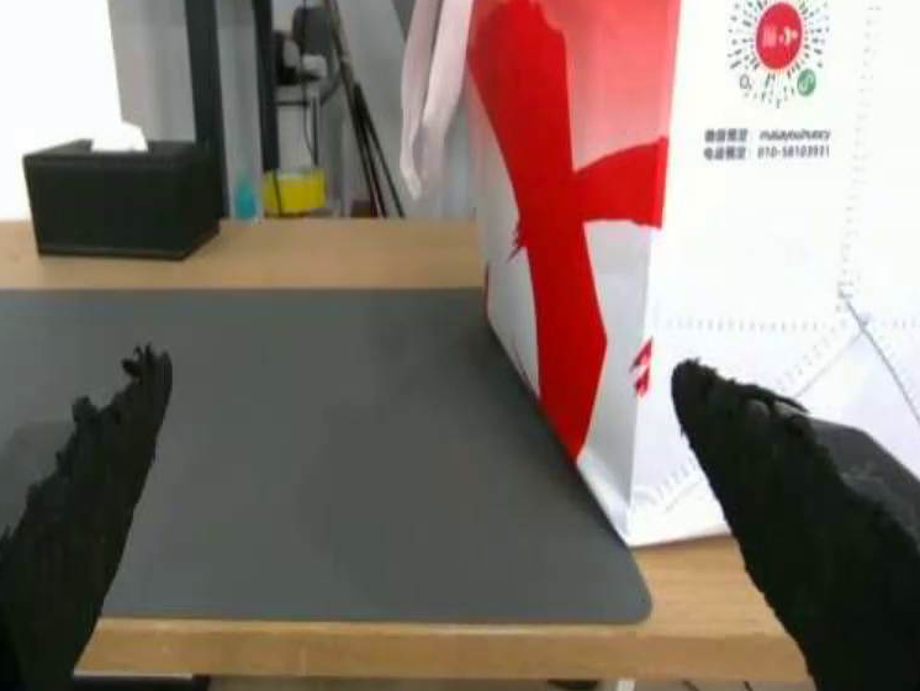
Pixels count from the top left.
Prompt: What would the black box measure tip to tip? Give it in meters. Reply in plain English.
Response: Judging from the image, the black box is about 0.235 m long.

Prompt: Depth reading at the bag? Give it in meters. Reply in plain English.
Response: The distance between the lens and the bag is 0.271 m.

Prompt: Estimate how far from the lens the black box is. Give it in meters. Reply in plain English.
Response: The z-distance from the camera to the black box is 0.720 m.

